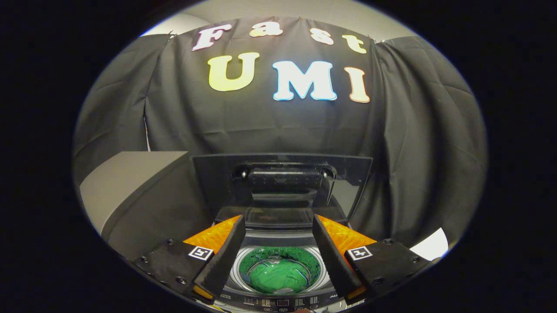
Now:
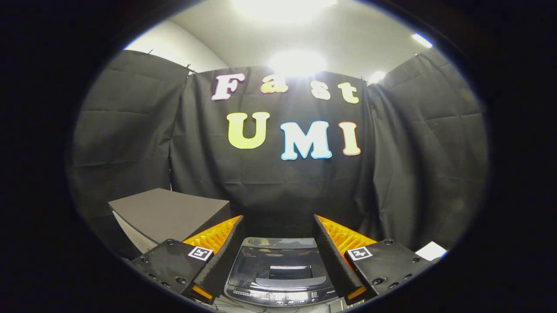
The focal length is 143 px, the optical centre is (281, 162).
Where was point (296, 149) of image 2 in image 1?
[292, 88]
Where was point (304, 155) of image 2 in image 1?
[303, 95]
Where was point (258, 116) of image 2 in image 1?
[245, 57]
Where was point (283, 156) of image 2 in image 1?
[275, 96]
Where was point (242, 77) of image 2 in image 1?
[228, 27]
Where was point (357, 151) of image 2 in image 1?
[366, 99]
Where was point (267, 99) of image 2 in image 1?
[257, 42]
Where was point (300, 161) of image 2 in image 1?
[296, 103]
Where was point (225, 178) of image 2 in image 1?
[206, 128]
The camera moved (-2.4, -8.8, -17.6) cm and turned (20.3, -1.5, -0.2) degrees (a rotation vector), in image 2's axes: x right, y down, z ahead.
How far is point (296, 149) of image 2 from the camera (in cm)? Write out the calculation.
Match in image 1: (292, 88)
Lens distortion: too large to triangulate
Depth by eye ≈ 97.5 cm
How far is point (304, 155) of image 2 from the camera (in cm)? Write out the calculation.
Match in image 1: (303, 95)
Lens distortion: too large to triangulate
Depth by eye ≈ 96.3 cm
